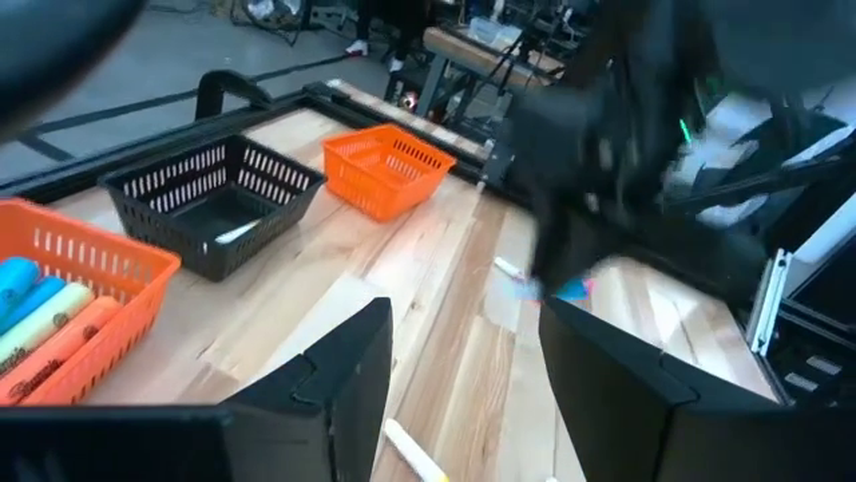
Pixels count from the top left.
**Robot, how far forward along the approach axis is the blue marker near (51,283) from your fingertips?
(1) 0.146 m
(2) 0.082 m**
1

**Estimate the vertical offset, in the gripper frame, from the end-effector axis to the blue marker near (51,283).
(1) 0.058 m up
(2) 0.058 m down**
2

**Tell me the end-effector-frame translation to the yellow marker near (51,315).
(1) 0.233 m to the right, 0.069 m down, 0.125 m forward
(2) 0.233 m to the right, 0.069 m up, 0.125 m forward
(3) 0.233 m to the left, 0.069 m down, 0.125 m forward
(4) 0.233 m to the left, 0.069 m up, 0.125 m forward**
3

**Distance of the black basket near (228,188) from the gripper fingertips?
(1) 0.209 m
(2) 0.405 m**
2

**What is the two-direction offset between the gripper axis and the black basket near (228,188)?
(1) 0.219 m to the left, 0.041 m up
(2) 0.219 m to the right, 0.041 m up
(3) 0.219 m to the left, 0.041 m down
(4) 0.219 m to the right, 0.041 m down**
3

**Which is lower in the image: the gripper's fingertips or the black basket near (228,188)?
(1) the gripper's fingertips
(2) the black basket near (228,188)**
1

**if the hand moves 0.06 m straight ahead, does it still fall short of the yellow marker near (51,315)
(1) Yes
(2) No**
1

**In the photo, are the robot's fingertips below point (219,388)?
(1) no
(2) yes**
1

